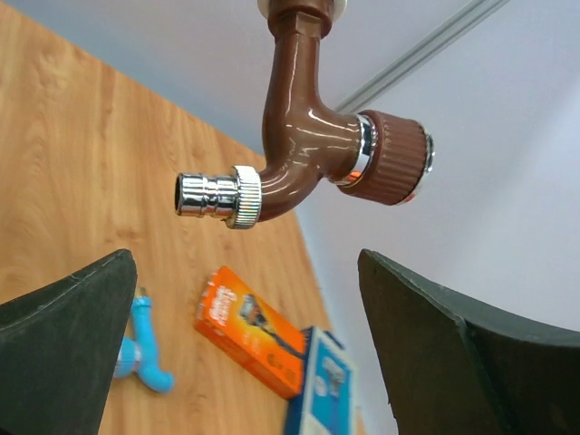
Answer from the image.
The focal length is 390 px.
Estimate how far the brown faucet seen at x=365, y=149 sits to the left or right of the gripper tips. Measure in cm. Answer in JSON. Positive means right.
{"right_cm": 5.0}

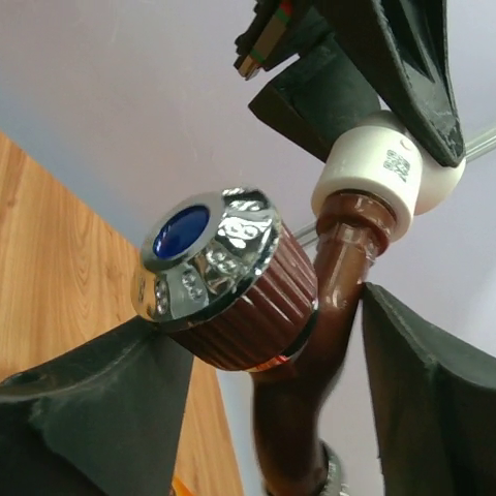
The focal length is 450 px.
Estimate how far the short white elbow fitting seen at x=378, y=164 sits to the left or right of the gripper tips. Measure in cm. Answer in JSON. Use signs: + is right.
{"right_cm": 4.0}

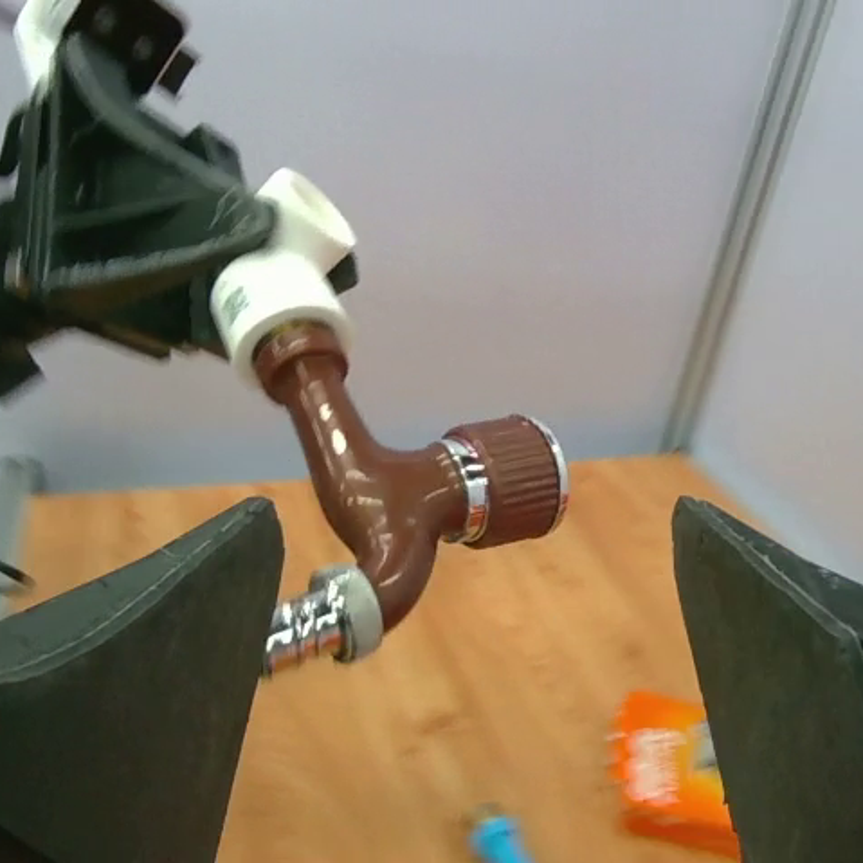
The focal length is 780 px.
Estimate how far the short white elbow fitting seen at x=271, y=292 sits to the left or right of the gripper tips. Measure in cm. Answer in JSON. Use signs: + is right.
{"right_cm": -5.8}

